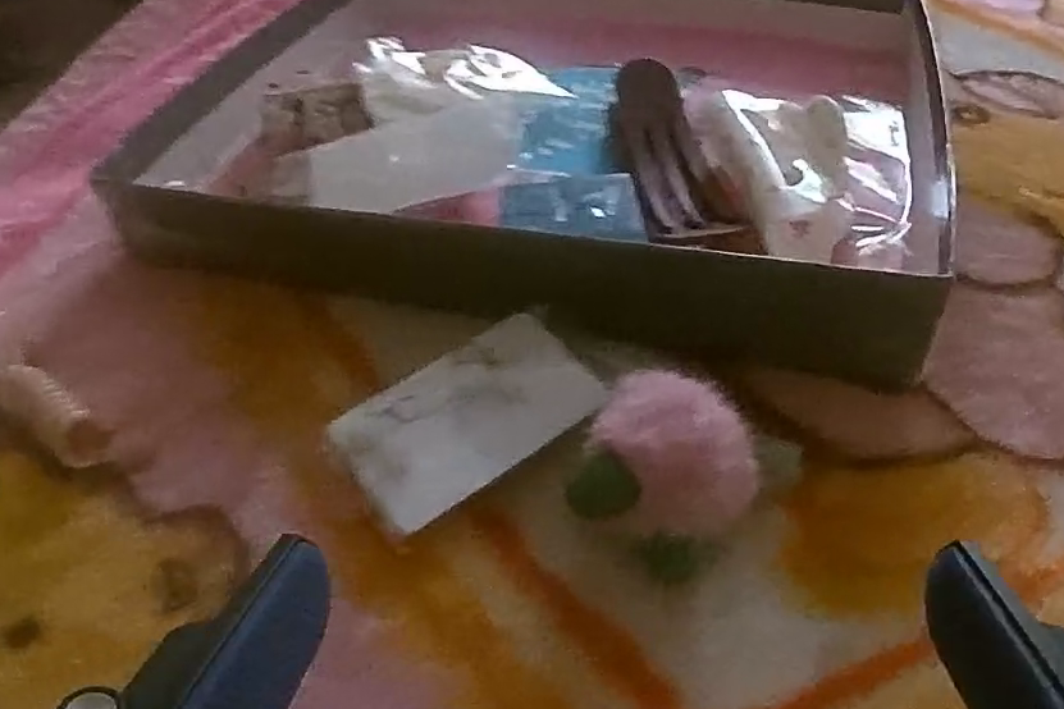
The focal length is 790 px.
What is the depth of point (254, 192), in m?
0.273
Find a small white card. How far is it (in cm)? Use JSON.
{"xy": [482, 410], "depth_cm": 19.4}
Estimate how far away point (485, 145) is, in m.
0.265
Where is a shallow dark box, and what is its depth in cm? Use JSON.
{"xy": [852, 35], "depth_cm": 35.2}
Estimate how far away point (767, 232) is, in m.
0.230
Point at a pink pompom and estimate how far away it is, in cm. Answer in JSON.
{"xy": [667, 426], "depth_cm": 16.1}
